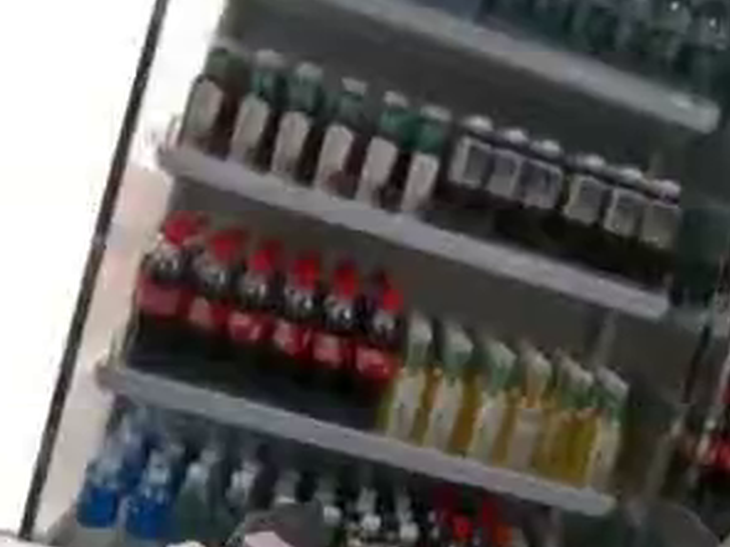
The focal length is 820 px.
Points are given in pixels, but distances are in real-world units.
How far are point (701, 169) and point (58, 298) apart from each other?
142.1 cm

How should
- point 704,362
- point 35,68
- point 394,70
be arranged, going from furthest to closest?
point 35,68, point 394,70, point 704,362

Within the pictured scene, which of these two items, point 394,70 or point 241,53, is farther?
point 394,70

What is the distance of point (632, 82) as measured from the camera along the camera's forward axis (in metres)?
1.392

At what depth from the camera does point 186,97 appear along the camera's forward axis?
1.432m

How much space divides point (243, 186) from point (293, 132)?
0.120 meters

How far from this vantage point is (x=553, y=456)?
4.528 feet

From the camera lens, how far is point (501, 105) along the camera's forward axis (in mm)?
1620

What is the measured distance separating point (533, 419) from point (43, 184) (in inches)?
48.71

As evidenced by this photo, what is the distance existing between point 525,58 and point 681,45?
0.297 meters

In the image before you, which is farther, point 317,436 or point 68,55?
point 68,55

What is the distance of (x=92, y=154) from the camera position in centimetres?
192.6

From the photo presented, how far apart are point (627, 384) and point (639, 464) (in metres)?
0.140

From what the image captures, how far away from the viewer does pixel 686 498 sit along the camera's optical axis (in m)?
1.250

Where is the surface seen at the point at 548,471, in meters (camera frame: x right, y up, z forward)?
(0.319, -0.344, 1.380)

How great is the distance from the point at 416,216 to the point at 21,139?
1.026 metres

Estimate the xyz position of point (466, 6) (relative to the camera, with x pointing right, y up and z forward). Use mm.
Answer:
(178, 458, 1416)

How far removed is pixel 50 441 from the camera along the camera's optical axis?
1250 mm

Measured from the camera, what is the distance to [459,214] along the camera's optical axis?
140.9 centimetres

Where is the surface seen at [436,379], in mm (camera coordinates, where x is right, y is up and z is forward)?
(123, -180, 1365)

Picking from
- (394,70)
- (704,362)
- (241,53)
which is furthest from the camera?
(394,70)

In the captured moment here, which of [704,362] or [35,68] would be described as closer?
[704,362]

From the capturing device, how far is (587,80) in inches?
54.51
